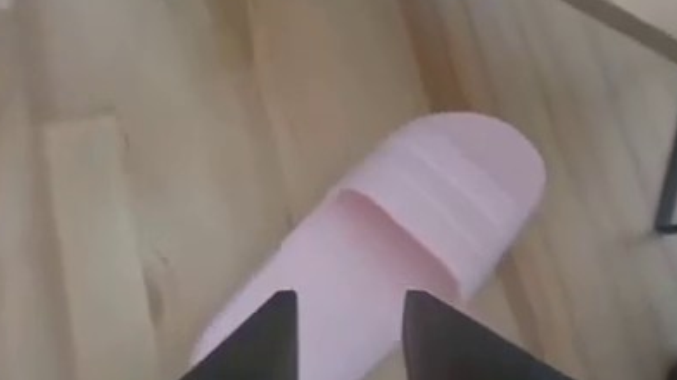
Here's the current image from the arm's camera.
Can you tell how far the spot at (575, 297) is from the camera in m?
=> 0.368 meters
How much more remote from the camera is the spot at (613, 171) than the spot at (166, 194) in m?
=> 0.082 meters
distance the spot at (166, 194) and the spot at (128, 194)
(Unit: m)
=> 0.021 meters
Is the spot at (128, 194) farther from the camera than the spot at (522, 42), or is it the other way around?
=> The spot at (522, 42)
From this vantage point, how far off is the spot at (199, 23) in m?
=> 0.361 meters
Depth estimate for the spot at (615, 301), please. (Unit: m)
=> 0.375 meters
